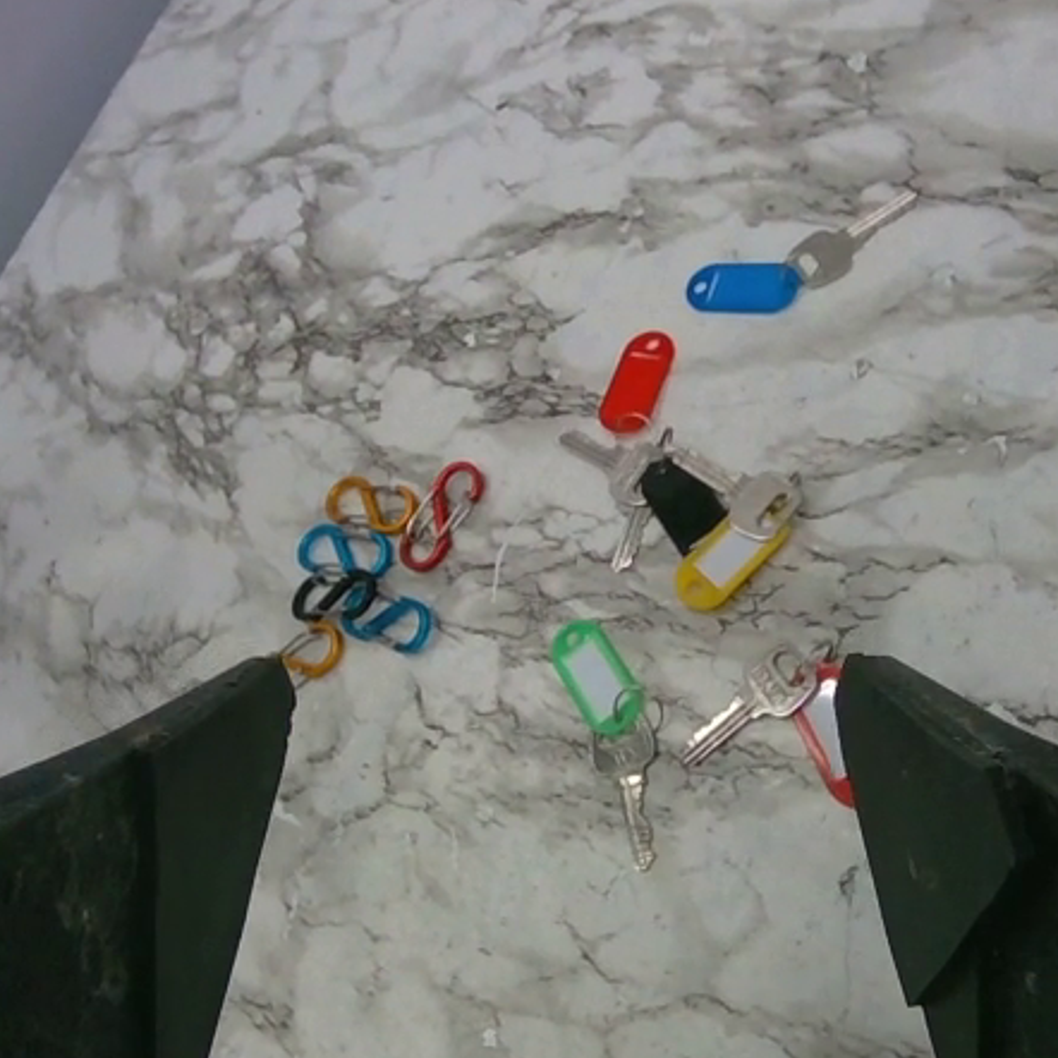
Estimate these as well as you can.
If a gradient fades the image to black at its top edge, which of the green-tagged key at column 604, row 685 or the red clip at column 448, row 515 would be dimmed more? The red clip.
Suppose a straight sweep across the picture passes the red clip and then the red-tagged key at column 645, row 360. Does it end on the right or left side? Right.
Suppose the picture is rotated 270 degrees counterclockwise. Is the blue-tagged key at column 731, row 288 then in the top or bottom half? Bottom.
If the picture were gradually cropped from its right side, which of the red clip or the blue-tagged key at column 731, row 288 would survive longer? The red clip.
